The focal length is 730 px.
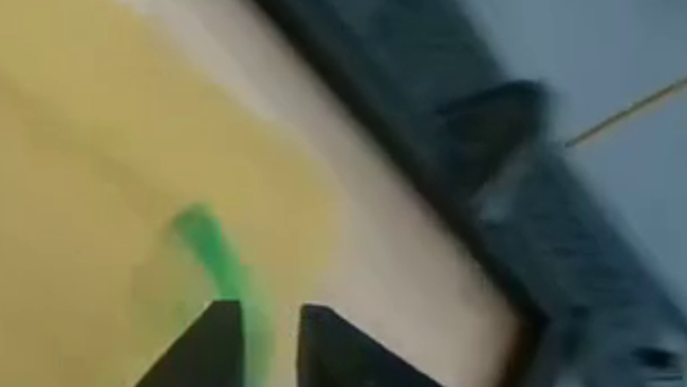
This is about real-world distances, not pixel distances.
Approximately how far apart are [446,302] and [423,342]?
23 millimetres

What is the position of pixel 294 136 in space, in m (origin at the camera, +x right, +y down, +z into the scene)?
(-0.020, -0.023, 0.296)

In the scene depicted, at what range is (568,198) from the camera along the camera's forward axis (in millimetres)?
371

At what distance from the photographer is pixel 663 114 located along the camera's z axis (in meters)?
2.299

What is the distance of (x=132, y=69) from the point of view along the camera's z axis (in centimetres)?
25.4

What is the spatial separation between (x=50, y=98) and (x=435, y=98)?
17.5 cm

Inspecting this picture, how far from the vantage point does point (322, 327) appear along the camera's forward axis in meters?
0.097

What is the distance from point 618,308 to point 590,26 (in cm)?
191.1

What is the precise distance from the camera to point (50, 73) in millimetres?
233

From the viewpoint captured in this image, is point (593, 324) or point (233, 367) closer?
point (233, 367)

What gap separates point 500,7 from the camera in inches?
74.83

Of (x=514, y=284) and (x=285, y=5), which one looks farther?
(x=514, y=284)

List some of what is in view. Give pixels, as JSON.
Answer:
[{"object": "blurred green rubber band", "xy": [209, 259]}]

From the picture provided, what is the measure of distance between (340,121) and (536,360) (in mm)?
139

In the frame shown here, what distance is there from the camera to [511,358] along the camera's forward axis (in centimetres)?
35.5

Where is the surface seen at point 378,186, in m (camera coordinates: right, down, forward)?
(0.013, -0.003, 0.321)

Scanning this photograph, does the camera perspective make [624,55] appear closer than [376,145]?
No

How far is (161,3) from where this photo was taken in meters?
0.267
